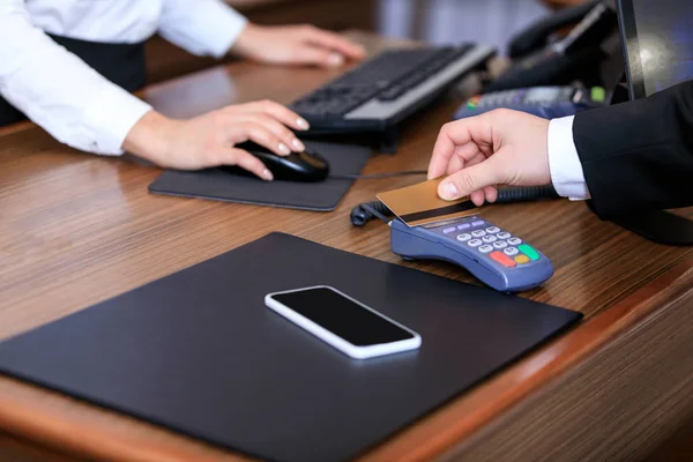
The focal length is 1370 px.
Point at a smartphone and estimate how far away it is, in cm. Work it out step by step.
Pixel: (343, 321)
Edges: (267, 295), (416, 348)
Span in the image = √((416 − 267)² + (348 − 295)²) = 158 px
True span ≈ 13.0 cm
Distance = focal length × true span ÷ span in the image = 1370 × 13.0 ÷ 158 = 112.7 cm
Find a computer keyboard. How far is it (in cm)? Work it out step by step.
Pixel: (387, 88)
Edges: (306, 118), (491, 49)
Span in the image = √((491 − 306)² + (118 − 49)²) = 197 px
True span ≈ 24.3 cm
Distance = focal length × true span ÷ span in the image = 1370 × 24.3 ÷ 197 = 169.0 cm
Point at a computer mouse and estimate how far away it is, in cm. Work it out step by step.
Pixel: (287, 164)
Edges: (222, 168), (328, 170)
Span in the image = √((328 − 222)² + (170 − 168)²) = 106 px
True span ≈ 11.2 cm
Distance = focal length × true span ÷ span in the image = 1370 × 11.2 ÷ 106 = 144.8 cm
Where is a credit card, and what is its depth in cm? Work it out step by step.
Pixel: (425, 205)
Edges: (378, 198), (478, 209)
Span in the image = √((478 − 378)² + (209 − 198)²) = 101 px
True span ≈ 9.4 cm
Distance = focal length × true span ÷ span in the image = 1370 × 9.4 ÷ 101 = 127.5 cm
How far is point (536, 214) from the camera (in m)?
1.373
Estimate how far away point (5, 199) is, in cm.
141.7
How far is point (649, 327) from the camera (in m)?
1.195
